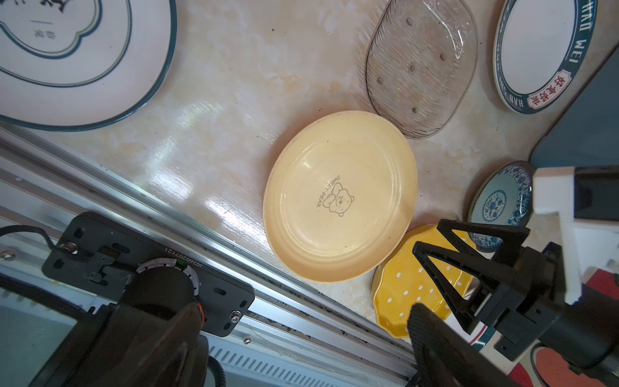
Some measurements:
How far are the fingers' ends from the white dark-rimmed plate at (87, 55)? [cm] 24.3 cm
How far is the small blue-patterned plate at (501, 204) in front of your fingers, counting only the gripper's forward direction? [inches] 10.1 in
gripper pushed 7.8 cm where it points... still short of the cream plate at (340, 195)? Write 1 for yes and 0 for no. 1
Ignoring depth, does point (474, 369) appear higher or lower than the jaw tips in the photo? lower
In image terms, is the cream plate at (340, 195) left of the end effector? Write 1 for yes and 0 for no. 0
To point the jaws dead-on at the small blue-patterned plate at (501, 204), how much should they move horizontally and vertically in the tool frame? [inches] 13.6 in to the right, then 4.0 in down
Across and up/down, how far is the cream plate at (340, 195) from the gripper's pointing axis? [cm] 4.9 cm to the right, then 4.5 cm down
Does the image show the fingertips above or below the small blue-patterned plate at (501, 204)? below
